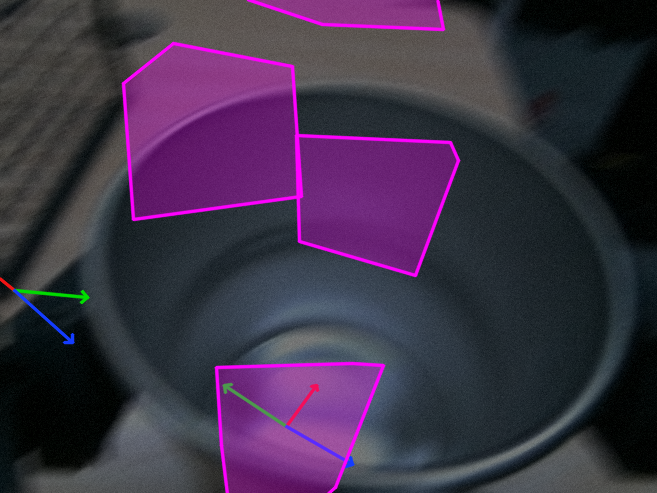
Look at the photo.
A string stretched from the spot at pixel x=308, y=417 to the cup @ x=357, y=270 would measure 37mm.
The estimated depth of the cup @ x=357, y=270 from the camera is 122mm.
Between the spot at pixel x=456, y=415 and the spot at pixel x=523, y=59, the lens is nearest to the spot at pixel x=456, y=415.
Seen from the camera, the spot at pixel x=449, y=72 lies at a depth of 308mm.
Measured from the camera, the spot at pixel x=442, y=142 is 98mm away.
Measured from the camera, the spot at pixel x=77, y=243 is 188mm away.
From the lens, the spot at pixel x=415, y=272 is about 116mm away.
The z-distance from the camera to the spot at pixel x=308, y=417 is 116mm.
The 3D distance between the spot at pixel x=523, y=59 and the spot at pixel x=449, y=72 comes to 1614mm.
